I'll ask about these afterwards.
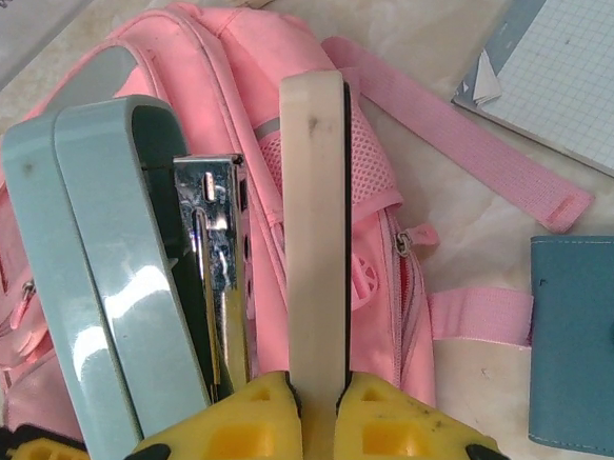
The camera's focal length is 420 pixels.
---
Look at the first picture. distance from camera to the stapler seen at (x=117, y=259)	0.082 m
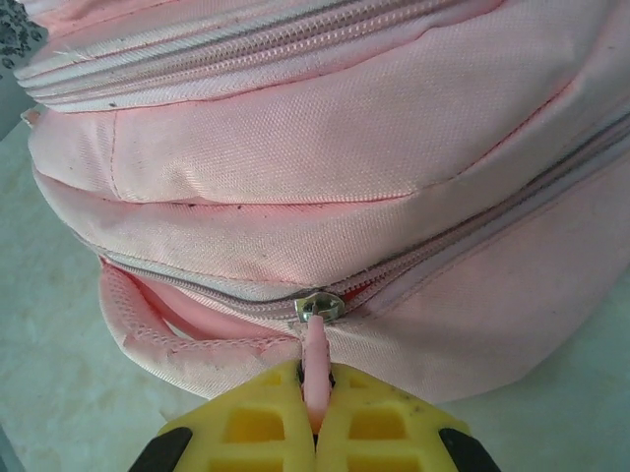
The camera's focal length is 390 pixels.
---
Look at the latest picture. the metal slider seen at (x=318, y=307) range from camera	0.120 m
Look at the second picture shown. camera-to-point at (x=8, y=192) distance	0.459 m
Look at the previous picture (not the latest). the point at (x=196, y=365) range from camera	0.085 m
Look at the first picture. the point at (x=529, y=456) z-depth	0.213 m
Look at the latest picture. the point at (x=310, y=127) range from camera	0.112 m
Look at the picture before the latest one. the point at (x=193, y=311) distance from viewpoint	0.090 m
